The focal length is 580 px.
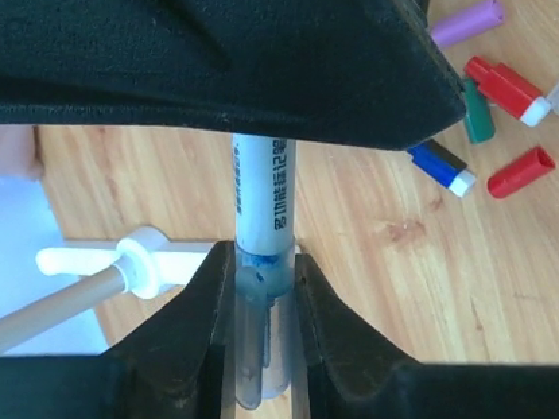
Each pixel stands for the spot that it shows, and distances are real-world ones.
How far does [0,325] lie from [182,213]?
155 mm

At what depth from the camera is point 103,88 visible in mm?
80

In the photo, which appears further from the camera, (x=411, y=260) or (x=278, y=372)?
(x=411, y=260)

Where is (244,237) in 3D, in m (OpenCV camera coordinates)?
(-0.007, 0.005, 0.108)

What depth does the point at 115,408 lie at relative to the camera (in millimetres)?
40

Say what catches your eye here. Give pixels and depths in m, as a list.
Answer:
- pen (263, 173): 0.099 m

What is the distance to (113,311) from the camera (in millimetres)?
621

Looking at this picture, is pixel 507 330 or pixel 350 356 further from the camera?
pixel 507 330

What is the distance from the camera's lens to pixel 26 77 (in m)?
0.08

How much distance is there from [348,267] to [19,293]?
0.40m

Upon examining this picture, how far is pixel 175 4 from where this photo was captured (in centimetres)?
7.2

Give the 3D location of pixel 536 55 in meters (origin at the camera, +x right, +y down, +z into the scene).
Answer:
(0.112, -0.067, 0.252)

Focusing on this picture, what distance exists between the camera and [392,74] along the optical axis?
0.08 meters

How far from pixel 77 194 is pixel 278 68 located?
20.74 inches

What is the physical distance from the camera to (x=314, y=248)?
389 millimetres

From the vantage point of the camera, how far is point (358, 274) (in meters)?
0.37

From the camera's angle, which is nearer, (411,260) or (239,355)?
(239,355)

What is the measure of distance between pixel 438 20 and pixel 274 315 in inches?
7.95
